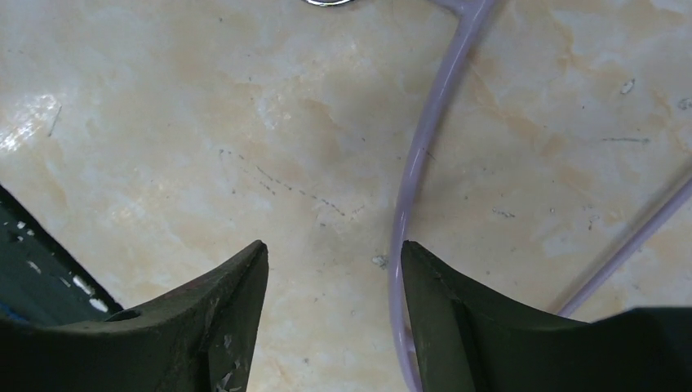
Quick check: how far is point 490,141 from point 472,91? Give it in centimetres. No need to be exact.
approx 2 centimetres

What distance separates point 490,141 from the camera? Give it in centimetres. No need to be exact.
It's about 15 centimetres away.

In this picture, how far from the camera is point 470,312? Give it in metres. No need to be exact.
The depth is 0.08 metres.

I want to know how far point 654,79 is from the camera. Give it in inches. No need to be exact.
About 5 inches from the camera.

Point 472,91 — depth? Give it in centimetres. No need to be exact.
Depth: 15 centimetres.

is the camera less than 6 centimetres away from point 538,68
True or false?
False

